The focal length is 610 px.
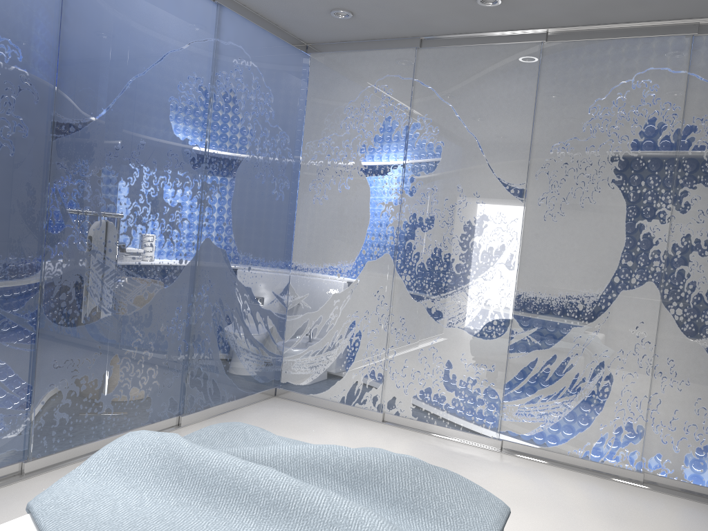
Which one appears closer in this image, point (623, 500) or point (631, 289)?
point (623, 500)

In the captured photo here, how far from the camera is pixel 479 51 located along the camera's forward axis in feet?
13.5

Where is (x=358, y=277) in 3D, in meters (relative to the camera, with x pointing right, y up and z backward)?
(0.03, -0.09, -4.51)

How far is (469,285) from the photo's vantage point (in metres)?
4.15

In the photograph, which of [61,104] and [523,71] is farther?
[523,71]

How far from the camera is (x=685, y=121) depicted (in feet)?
11.8

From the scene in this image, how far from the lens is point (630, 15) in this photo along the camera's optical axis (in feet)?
11.7

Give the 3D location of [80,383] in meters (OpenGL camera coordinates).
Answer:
(-1.44, -0.62, -3.22)

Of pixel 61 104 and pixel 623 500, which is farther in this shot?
pixel 623 500

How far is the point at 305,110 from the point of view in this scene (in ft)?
15.5

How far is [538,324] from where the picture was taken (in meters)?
3.96

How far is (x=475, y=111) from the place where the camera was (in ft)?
13.6

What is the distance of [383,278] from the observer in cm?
442

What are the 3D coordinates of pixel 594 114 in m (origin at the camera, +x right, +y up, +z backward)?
(1.50, 0.94, -3.81)

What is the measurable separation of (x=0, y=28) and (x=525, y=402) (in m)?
3.54

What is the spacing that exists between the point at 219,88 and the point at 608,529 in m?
3.33

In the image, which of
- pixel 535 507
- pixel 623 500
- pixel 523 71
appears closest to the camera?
pixel 535 507

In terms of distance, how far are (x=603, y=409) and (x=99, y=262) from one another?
3.07 m

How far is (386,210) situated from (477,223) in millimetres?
672

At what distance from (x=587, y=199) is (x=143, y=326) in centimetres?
280

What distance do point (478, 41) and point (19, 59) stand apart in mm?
2766

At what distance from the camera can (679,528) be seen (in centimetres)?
312

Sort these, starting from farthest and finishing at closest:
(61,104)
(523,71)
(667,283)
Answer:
(523,71) → (667,283) → (61,104)
